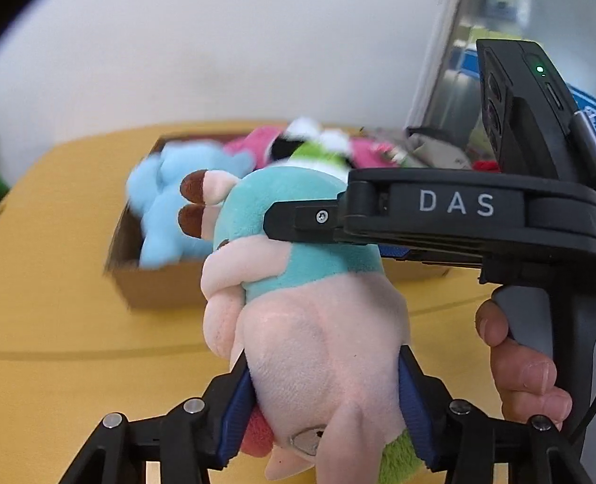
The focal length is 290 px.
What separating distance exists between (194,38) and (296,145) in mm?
688

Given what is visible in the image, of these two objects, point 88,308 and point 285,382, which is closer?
point 285,382

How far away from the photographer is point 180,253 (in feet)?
0.979

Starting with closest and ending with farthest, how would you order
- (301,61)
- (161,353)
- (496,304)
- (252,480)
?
1. (496,304)
2. (252,480)
3. (161,353)
4. (301,61)

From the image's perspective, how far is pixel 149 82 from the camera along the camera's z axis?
0.728 meters

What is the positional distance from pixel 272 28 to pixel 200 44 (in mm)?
220

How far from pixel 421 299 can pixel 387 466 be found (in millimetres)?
295

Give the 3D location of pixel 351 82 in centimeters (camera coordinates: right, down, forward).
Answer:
(16.8, -56.0, 88.9)

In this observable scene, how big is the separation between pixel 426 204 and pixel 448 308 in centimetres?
35.2

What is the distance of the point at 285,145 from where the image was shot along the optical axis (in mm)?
339

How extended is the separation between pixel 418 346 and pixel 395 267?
0.358 feet

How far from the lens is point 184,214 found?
173 mm

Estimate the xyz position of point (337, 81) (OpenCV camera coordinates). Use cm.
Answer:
(12.0, -55.3, 88.1)

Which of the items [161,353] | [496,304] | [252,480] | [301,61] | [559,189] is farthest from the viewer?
[301,61]

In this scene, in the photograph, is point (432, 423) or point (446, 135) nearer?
point (432, 423)

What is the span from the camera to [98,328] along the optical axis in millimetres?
265

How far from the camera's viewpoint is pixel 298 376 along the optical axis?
9.8 cm

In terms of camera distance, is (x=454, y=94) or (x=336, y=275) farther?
(x=454, y=94)

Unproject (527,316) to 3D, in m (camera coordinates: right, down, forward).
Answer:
(0.088, 0.027, 0.083)

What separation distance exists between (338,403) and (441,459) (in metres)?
0.049

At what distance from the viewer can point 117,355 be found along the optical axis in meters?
0.248

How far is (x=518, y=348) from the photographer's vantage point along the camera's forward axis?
0.268ft

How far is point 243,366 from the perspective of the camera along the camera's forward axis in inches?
4.01
